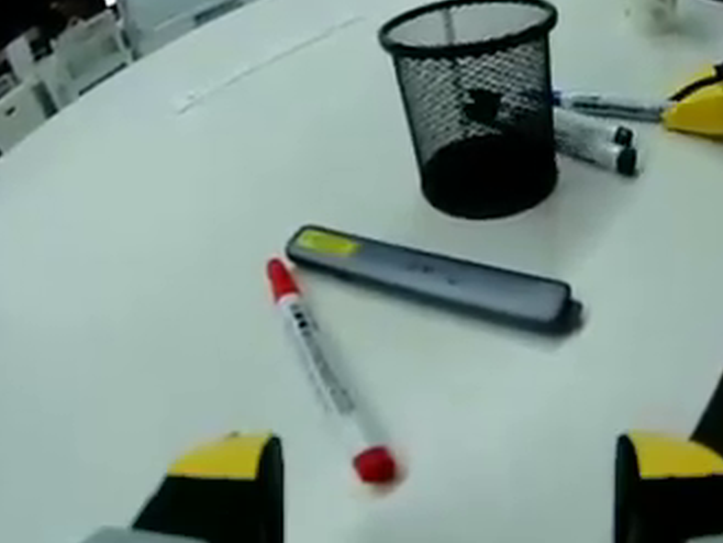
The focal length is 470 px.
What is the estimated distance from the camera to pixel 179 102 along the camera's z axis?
556mm

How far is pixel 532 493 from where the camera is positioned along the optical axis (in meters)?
0.14

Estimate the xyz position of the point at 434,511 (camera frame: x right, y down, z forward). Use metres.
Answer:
(0.022, 0.085, 0.146)

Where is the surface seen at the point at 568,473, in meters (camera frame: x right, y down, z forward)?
(0.068, 0.073, 0.138)

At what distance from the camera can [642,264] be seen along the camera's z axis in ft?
0.61

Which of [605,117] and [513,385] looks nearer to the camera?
[513,385]

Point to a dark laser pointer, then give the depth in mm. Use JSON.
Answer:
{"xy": [431, 278], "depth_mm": 205}

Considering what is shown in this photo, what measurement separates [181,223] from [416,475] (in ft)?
0.84

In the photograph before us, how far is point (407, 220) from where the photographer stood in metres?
0.26

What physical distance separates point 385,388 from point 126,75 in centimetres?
99.4

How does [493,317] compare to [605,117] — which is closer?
[493,317]

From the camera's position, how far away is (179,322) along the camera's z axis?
255 millimetres

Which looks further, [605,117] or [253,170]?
[253,170]

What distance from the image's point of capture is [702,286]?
0.539 ft

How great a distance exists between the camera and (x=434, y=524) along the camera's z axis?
0.469ft

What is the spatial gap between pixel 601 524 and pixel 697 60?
386 mm

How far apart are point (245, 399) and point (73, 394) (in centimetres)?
13.1

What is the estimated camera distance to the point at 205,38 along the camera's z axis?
858 millimetres

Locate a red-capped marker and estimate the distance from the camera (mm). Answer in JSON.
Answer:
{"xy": [324, 368], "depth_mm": 188}
